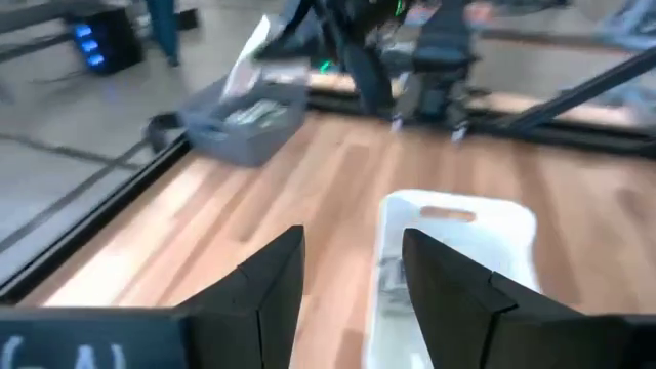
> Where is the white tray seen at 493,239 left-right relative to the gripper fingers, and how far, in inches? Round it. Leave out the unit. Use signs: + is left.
-6
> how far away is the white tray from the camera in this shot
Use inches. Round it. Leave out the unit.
13
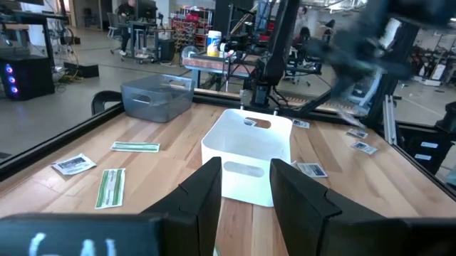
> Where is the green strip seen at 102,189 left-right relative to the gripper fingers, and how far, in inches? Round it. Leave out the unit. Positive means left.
8
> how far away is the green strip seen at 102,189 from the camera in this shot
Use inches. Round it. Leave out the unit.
13
